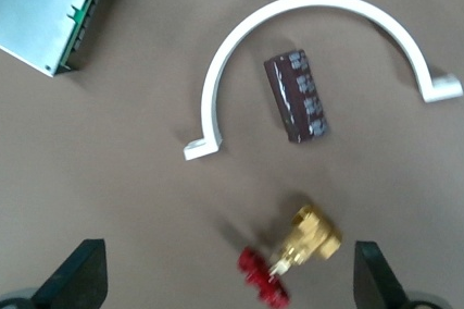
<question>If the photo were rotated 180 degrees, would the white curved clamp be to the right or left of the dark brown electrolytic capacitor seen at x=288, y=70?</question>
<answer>Left.</answer>
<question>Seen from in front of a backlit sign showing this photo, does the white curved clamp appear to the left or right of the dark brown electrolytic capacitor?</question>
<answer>Right.</answer>
